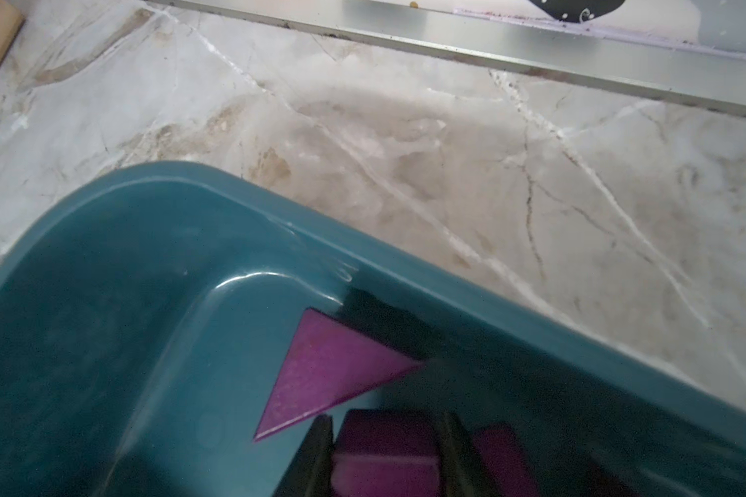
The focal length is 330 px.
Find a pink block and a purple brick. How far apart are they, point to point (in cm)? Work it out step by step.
Pink block: at (338, 364), depth ≈ 10.2 cm
Purple brick: at (385, 477), depth ≈ 7.6 cm
Difference across the image ≈ 2.1 cm
Depth difference = 10.2 − 7.6 = 2.6 cm
Straight-line distance = √(difference across the image² + depth difference²) = √(2.1² + 2.6²) = 3.3 cm
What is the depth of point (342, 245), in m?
0.07
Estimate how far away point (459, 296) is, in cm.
6.5
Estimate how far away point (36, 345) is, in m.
0.10
